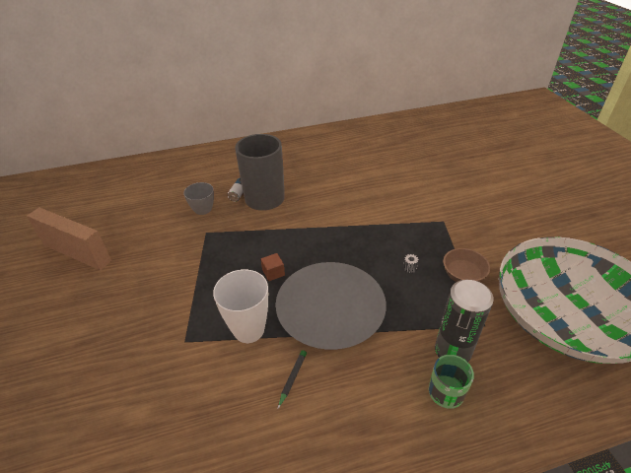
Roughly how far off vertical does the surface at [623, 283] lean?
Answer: 43°
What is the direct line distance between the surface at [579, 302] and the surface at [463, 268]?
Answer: 183 millimeters
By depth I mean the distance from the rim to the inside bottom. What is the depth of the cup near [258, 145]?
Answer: 122 millimeters
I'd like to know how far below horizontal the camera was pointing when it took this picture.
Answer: 43°
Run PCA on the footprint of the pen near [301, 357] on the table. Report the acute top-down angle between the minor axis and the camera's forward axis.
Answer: 69°
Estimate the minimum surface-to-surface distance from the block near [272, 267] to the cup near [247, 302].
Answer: 71 millimeters
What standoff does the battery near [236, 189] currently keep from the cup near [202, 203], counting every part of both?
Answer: 31 millimeters
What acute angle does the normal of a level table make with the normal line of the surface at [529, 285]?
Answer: 26°
